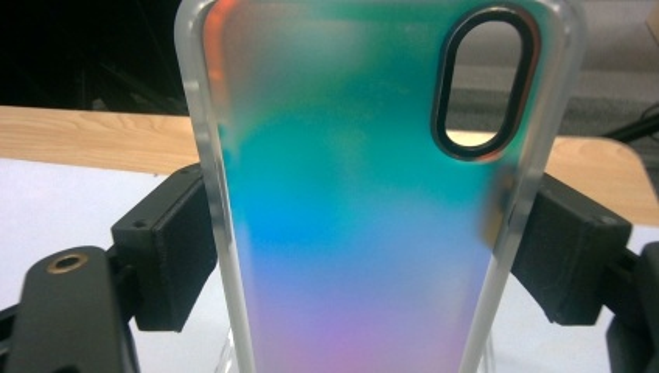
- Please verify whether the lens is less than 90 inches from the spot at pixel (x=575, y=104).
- Yes
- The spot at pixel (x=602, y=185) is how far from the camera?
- 10.7 inches
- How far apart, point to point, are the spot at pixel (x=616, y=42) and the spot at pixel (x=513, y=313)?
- 77.2 inches
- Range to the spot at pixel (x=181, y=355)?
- 8.1 inches
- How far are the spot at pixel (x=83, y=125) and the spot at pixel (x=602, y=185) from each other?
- 21.7 inches
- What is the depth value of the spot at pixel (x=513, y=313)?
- 7.8 inches
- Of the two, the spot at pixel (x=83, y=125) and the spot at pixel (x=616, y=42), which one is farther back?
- The spot at pixel (x=616, y=42)
